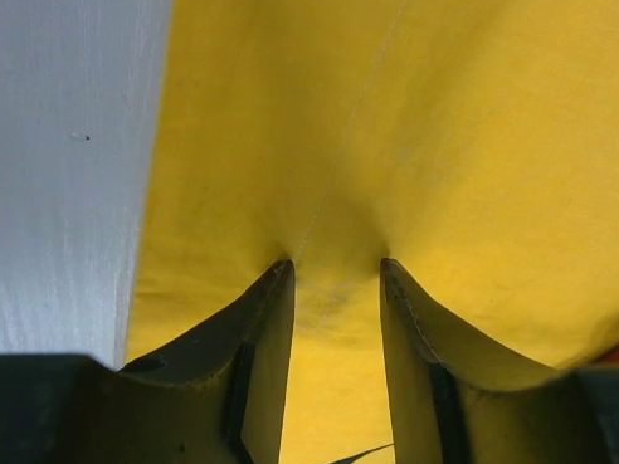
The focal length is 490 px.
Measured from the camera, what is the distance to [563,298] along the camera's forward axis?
177mm

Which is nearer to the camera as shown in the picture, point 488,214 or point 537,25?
point 537,25

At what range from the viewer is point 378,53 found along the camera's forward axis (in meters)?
0.107

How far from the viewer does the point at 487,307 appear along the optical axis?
6.83 inches

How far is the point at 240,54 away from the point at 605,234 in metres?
0.131

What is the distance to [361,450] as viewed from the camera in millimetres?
232

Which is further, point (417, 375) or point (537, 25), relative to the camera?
point (537, 25)

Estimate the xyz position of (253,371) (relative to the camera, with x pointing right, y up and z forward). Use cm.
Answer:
(-0.9, -2.2, 7.9)

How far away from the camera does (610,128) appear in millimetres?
130

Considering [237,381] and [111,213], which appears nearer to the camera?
[237,381]

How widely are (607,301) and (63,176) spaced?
18.8cm

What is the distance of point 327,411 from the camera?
0.663 feet

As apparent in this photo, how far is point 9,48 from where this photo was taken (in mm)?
97

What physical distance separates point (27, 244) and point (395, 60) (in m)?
0.103

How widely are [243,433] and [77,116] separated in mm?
77

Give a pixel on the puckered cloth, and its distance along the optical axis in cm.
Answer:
(490, 96), 11.8 cm

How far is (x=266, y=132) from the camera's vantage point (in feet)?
0.383

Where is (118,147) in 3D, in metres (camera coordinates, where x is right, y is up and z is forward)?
(-0.044, 0.019, 0.114)
